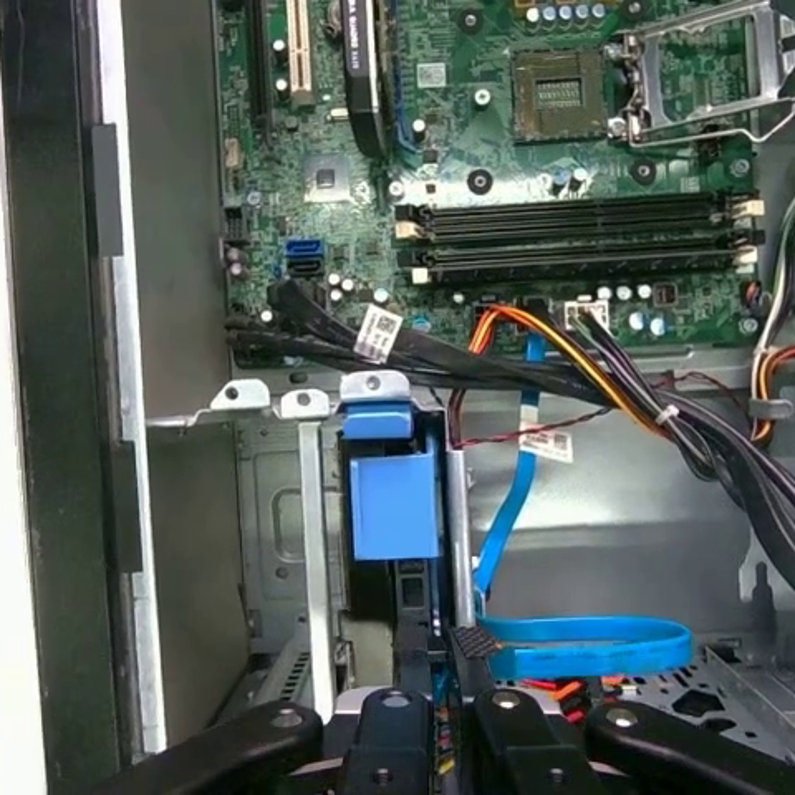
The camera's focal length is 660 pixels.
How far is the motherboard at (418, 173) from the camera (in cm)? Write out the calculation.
Actual size ≈ 24.4 cm
Endpoints: (222, 173), (752, 173)
Apparent size = 752 - 222 = 530 px
Distance = focal length × actual size / apparent size = 660 × 24.4 / 530 = 30.4 cm
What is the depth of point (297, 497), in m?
0.322
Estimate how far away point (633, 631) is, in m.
0.181
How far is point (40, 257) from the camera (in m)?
0.151
